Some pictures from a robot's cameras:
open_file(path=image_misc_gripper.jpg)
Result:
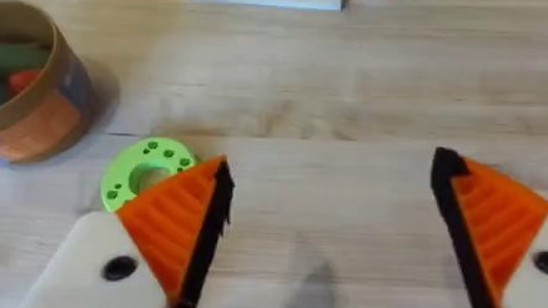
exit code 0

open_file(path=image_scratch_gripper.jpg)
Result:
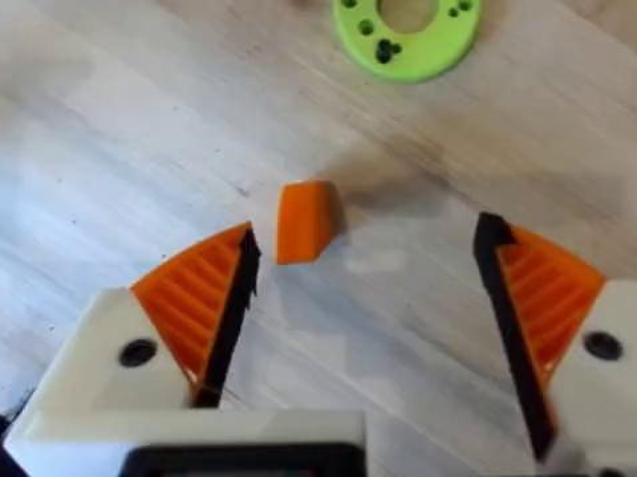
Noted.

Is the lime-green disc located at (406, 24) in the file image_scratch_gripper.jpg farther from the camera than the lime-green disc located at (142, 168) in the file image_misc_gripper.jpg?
no
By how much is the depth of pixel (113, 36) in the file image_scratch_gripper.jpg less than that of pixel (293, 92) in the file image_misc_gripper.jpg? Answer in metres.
0.146m
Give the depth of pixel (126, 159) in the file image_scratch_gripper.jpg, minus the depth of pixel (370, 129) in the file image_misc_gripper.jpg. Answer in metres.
-0.112m
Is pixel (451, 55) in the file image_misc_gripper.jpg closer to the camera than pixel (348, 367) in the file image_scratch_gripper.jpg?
no
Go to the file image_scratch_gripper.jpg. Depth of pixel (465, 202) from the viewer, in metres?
0.318m
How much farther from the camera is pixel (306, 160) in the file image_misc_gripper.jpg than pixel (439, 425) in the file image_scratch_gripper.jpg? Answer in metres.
0.122m
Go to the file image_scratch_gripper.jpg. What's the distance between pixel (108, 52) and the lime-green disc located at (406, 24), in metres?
0.205m
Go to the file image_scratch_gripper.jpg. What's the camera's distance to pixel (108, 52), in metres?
0.344m
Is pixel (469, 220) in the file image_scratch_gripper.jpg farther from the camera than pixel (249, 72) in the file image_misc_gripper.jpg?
no
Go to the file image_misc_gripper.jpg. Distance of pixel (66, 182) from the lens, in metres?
0.473m
